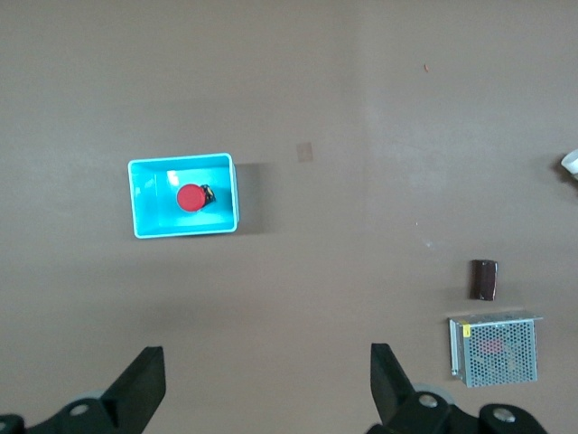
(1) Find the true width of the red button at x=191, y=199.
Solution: ~0.04 m
